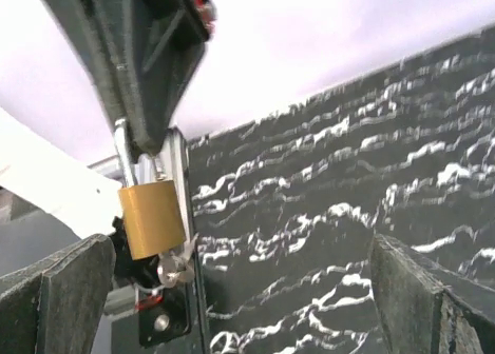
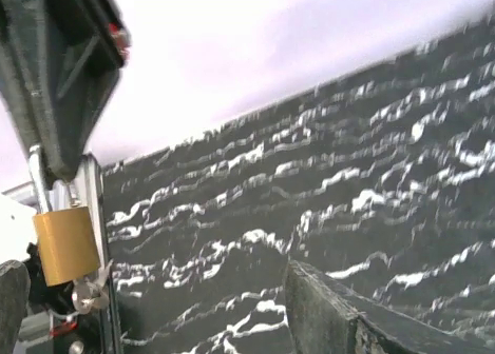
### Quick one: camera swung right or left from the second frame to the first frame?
left

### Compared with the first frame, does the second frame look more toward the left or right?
right

